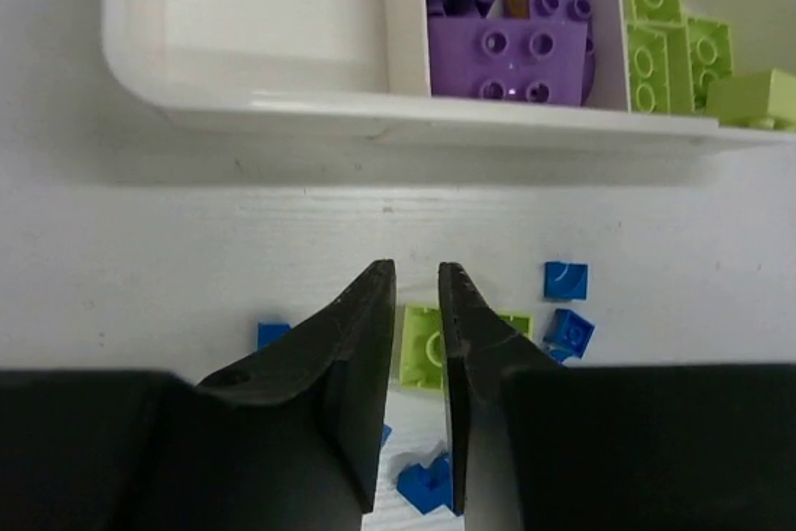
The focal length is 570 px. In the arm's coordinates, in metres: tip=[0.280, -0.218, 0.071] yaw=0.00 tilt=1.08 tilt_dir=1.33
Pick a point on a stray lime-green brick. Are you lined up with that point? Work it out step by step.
Stray lime-green brick: pixel (776, 99)
Spot straight below the gripper: (354, 279)
Error right in the picture: about 0.163 m
Error up in the picture: about 0.074 m
Picture right, in the arm's axes = (cos(yaw), sin(yaw)) = (cos(0.00), sin(0.00)) = (1.000, 0.000)
Picture up, in the arm's axes = (-sin(yaw), cos(yaw)) = (0.000, 1.000)
Move = error right * picture right + error up * picture up = 0.163 * (1.000, 0.000) + 0.074 * (0.000, 1.000) = (0.163, 0.074) m
New position = tip + move = (0.280, -0.218) + (0.163, 0.074) = (0.443, -0.144) m
Distance to move = sqrt(0.163^2 + 0.074^2) = 0.179 m
Lined up (within 0.02 m)? 0.179 >= 0.02, so no
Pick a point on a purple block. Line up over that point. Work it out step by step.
Purple block: pixel (515, 60)
Spot straight below the gripper: (354, 279)
Error right in the picture: about 0.038 m
Error up in the picture: about 0.071 m
Picture right, in the arm's axes = (cos(yaw), sin(yaw)) = (cos(0.00), sin(0.00)) = (1.000, 0.000)
Picture up, in the arm's axes = (-sin(yaw), cos(yaw)) = (0.000, 1.000)
Move = error right * picture right + error up * picture up = 0.038 * (1.000, 0.000) + 0.071 * (0.000, 1.000) = (0.038, 0.071) m
New position = tip + move = (0.280, -0.218) + (0.038, 0.071) = (0.318, -0.147) m
Distance to move = sqrt(0.038^2 + 0.071^2) = 0.081 m
Lined up before the move (within 0.02 m)? 0.081 >= 0.02, so no
